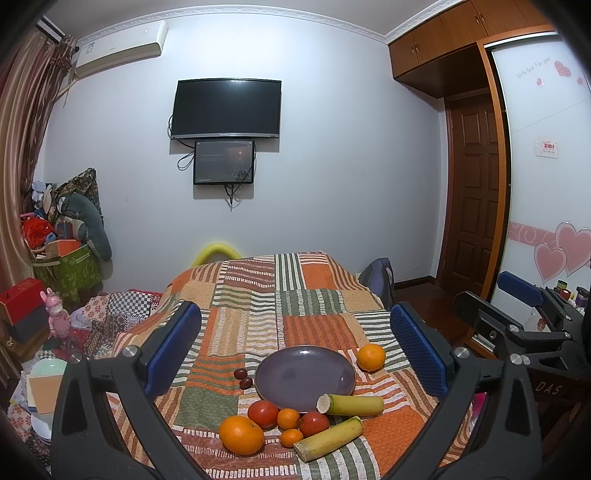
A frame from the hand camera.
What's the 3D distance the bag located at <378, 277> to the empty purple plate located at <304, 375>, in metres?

about 1.370 metres

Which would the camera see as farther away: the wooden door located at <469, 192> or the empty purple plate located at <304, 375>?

the wooden door

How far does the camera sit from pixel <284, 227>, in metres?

about 1.605 metres

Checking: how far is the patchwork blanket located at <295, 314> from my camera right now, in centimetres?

about 64.6 centimetres

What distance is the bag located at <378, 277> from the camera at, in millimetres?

about 1625 millimetres

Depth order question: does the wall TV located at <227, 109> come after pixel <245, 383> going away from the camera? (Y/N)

Y

